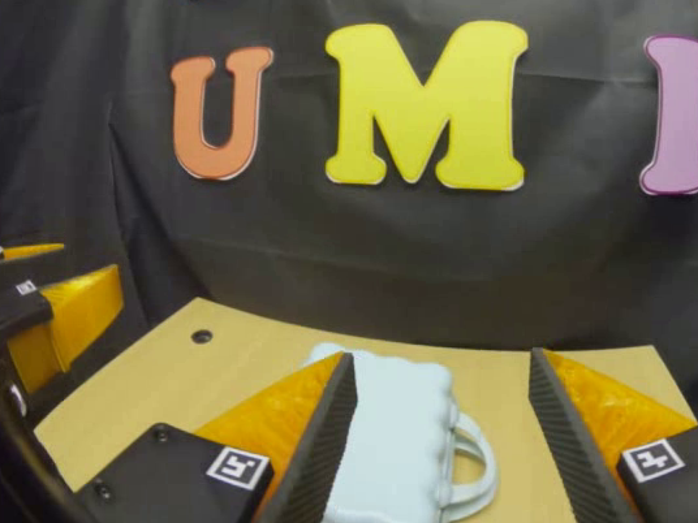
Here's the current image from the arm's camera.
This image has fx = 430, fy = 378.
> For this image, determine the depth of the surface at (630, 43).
~14.8 inches
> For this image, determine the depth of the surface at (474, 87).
~20.1 inches
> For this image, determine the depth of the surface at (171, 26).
~28.0 inches
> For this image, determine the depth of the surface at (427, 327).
~29.1 inches
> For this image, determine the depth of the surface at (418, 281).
~27.5 inches
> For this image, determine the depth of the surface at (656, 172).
~17.7 inches
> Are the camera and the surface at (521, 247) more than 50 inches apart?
no
